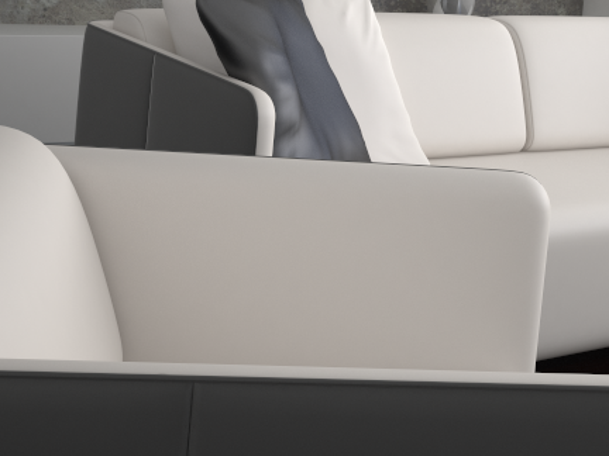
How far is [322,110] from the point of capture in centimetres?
254

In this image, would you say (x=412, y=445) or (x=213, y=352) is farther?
(x=213, y=352)

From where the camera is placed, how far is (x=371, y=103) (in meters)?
2.88

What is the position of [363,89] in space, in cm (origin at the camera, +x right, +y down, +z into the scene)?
(13, -31, 288)

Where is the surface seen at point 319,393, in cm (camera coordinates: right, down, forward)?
(1, 13, 101)

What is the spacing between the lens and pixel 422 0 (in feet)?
18.0

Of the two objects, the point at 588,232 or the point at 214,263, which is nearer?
the point at 214,263

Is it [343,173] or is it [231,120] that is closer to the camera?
[343,173]

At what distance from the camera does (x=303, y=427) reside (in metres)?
1.01

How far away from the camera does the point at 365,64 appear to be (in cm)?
290

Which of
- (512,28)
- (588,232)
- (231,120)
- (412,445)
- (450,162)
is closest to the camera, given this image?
(412,445)

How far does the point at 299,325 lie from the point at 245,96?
0.61 m

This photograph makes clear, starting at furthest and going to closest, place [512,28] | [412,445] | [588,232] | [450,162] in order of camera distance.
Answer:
1. [512,28]
2. [450,162]
3. [588,232]
4. [412,445]

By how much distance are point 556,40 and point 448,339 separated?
1.76 m

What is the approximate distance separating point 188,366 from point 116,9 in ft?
13.2

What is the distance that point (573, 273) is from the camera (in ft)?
8.75

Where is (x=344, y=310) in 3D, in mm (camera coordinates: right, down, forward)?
(56, 109, 1737)

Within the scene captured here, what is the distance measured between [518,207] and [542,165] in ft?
4.71

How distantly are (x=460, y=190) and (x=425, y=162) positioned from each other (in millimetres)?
1264

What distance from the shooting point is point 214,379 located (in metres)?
1.00

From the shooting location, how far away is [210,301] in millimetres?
1724

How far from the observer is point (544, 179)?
2936mm

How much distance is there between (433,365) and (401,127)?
1248 mm
